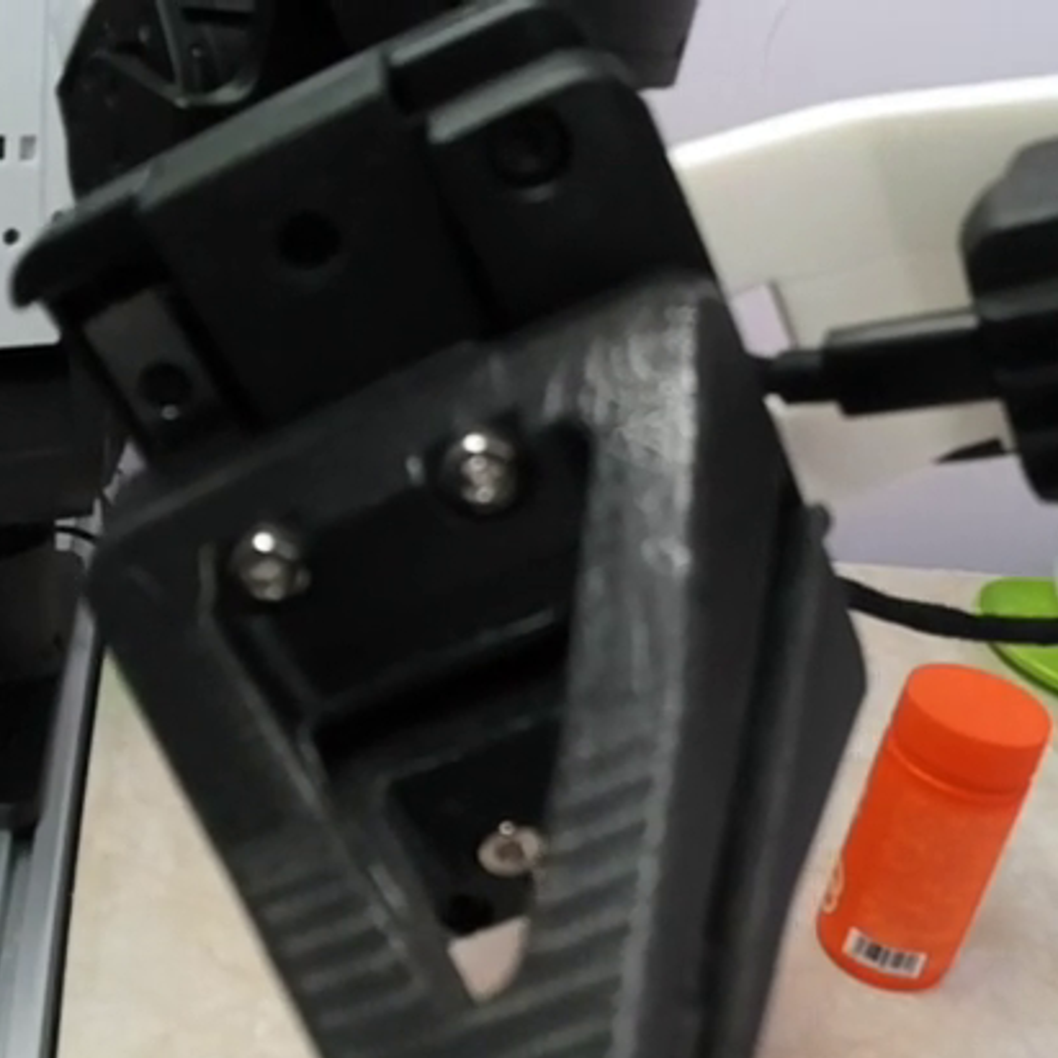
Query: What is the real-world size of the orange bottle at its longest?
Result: 11.6 centimeters
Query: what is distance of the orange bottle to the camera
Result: 40.0 centimeters
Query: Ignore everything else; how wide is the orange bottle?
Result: 5.0 centimeters
